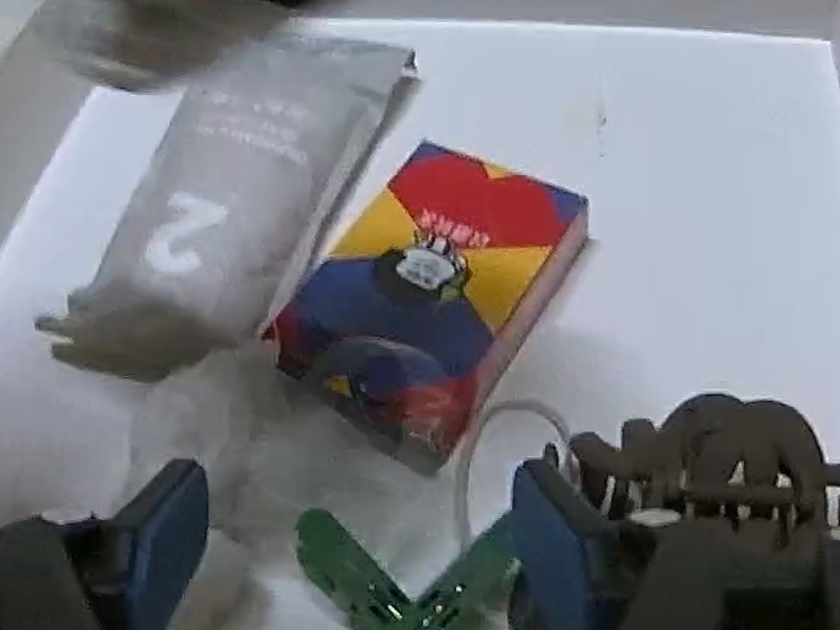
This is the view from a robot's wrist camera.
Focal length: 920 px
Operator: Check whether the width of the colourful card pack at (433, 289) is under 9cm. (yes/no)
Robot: yes
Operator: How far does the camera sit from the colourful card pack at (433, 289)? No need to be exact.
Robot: 26cm from the camera.
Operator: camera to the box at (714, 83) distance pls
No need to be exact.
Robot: It's about 32cm away.
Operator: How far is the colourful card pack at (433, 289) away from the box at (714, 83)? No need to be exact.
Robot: Estimated: 15cm.
